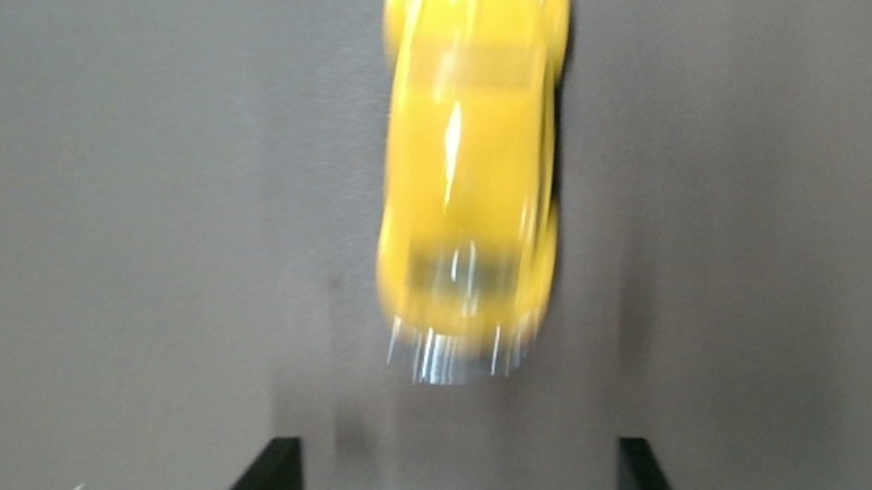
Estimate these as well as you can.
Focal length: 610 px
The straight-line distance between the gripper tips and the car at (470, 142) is 8.5cm.
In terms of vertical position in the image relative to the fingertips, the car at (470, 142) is further up.
